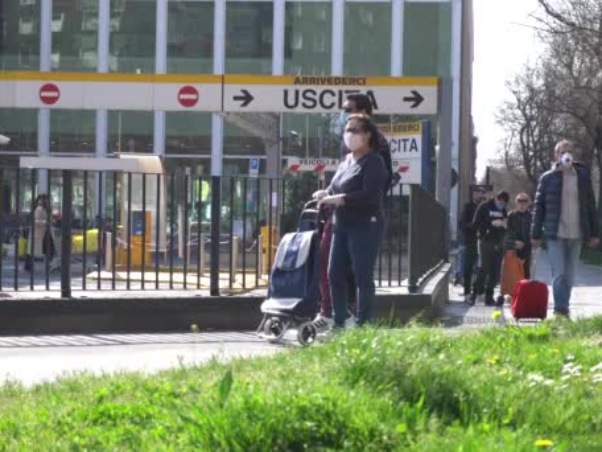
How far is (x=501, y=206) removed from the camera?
17.7m

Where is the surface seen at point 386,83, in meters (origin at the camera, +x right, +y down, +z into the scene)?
(0.94, -1.56, 13.69)

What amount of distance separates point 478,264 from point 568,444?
1315 cm

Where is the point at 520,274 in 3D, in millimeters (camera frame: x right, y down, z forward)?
(3026, 663, 17094)

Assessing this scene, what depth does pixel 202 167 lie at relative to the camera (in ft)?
150

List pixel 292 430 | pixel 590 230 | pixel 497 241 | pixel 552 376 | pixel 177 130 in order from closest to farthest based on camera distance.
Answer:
1. pixel 292 430
2. pixel 552 376
3. pixel 590 230
4. pixel 497 241
5. pixel 177 130

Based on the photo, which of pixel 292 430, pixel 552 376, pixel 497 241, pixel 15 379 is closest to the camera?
pixel 292 430

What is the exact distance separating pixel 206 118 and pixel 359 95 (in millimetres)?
35932

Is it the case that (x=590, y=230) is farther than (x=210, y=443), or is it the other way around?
(x=590, y=230)

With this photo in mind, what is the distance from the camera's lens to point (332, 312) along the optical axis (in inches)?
389

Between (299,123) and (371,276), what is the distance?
34067 millimetres

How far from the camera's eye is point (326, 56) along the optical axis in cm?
4634

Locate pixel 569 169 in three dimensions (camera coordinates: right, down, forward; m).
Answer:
(2.51, -0.52, 11.59)

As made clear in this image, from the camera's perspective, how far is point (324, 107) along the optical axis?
13592mm

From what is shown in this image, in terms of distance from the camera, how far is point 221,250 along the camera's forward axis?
12.9m

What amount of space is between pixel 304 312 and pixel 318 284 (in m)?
0.28

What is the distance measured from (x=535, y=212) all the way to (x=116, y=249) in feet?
14.5

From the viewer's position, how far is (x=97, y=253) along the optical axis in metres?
12.6

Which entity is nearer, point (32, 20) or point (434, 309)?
point (434, 309)

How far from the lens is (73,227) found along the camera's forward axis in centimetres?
1238

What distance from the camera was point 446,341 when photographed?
686 centimetres

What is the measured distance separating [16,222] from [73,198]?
0.70 meters

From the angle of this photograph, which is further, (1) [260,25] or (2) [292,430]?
(1) [260,25]
